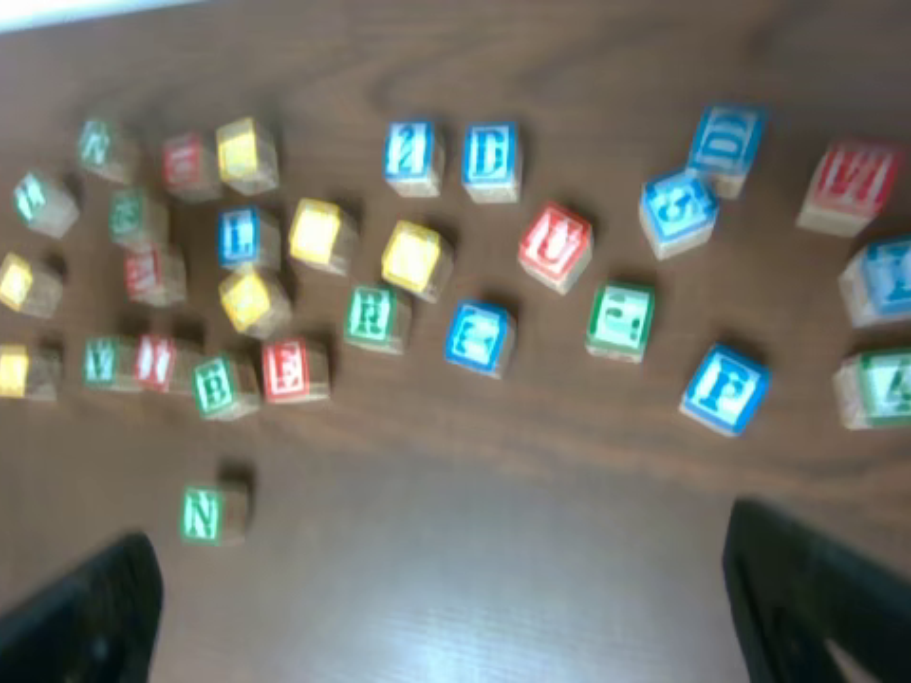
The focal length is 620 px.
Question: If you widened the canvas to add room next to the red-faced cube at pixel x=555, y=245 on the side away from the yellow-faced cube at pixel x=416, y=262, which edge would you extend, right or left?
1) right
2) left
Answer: 1

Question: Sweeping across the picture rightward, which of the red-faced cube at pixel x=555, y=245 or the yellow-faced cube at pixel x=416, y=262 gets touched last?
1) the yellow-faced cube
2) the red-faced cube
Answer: 2

